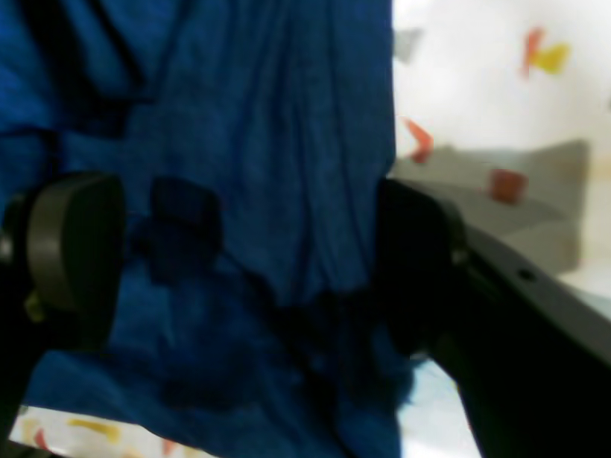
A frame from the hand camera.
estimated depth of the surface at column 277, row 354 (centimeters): 11
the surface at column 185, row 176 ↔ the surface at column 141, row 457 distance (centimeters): 14
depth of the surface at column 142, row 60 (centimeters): 9
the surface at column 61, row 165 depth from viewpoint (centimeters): 11
